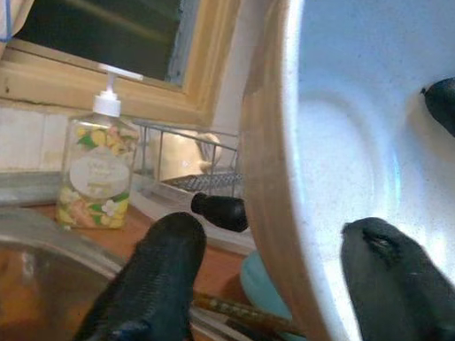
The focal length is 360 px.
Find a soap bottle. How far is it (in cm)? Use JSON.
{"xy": [94, 179], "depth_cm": 39.6}
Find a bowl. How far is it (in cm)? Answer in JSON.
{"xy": [376, 184], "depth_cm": 17.1}
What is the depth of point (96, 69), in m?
0.568
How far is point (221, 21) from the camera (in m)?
0.736
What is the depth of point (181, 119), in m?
0.719
